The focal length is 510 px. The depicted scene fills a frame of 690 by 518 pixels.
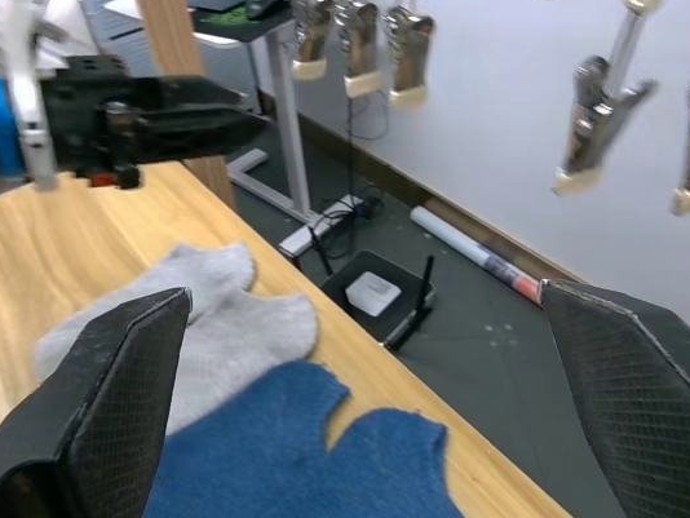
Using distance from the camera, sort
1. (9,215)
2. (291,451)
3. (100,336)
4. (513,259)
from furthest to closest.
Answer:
(513,259) > (9,215) > (291,451) > (100,336)

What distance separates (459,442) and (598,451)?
255mm

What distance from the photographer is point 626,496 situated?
78 millimetres

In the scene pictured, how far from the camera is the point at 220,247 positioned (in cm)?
47.7

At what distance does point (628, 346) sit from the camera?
0.077 m

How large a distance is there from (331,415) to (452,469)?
84 mm

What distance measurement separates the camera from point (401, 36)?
0.271 metres

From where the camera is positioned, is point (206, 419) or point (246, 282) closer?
point (206, 419)

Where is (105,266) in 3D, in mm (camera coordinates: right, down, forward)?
(-228, 7, 470)

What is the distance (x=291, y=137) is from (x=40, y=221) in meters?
0.859

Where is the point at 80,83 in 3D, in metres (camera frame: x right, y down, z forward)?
(-0.129, -0.086, 0.238)

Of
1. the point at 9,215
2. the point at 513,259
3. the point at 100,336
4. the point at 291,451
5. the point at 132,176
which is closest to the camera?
the point at 100,336

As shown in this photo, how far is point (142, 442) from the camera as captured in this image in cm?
7.6

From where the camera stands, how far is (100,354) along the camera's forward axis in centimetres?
7.0

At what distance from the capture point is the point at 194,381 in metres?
0.360

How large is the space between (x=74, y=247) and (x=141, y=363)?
0.486 metres

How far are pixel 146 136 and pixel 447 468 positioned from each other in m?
0.260

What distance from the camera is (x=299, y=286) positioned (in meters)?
0.433

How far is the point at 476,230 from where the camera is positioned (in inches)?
53.07

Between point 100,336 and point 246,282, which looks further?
point 246,282

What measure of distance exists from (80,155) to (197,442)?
19.3cm

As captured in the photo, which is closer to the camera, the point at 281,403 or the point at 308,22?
the point at 308,22

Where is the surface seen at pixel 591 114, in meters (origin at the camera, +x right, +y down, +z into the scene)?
(0.103, -0.060, 0.212)
